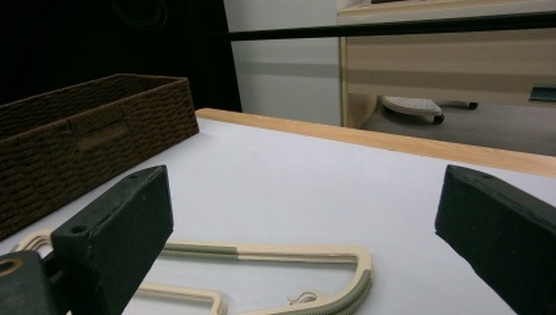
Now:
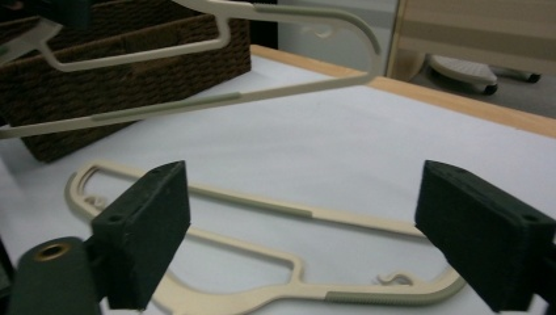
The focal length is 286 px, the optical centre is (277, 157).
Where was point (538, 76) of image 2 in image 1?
[475, 103]
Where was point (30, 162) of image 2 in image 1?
out of view
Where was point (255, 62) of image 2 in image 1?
[202, 124]
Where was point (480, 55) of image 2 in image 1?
[418, 92]
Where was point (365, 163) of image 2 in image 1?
[290, 203]
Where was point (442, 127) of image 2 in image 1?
[360, 162]
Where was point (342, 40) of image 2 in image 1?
[298, 92]
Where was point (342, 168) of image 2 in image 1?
[270, 210]
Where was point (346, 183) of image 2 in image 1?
[273, 223]
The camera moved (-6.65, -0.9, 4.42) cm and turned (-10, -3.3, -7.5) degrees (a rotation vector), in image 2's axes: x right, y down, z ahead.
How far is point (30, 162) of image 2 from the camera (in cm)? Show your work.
Match in image 1: out of view, so can't triangulate
Depth by eye: about 36.7 cm
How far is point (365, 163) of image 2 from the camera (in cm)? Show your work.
Match in image 1: (290, 203)
Lens distortion: small
Without the rotation = (290, 203) rotated by (10, 3.3, 7.5) degrees = (303, 155)
Parallax in x = 303 - 365 = -62 px
Pixels from centre = 303 - 277 = 26 px
Depth = (focal length * move right - pixels from centre * move ahead) / parallax = (286 * (-6.65) - 26 * 4.42) / (-62) = (-1901.9 - 114.92) / (-62) = -2016.82 / (-62) = 32.5 cm
